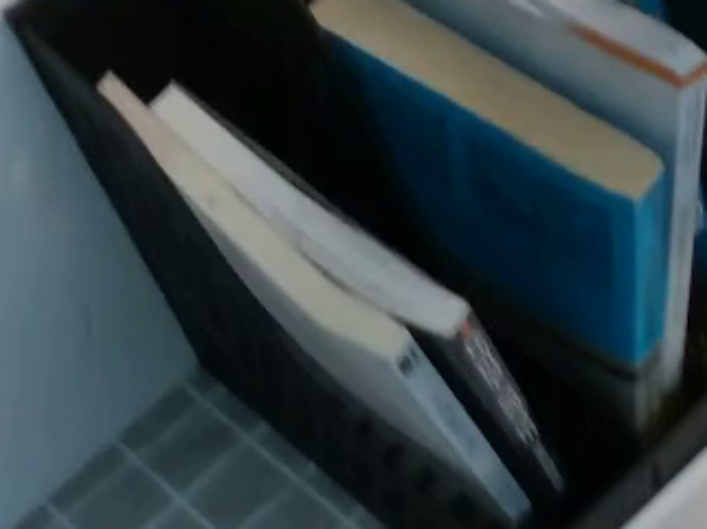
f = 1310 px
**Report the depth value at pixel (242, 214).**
51.7 cm

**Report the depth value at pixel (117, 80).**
54.2 cm

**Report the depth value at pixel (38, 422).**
68.8 cm

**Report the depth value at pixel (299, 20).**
55.5 cm

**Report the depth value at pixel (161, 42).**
60.5 cm

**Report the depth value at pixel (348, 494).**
70.5 cm

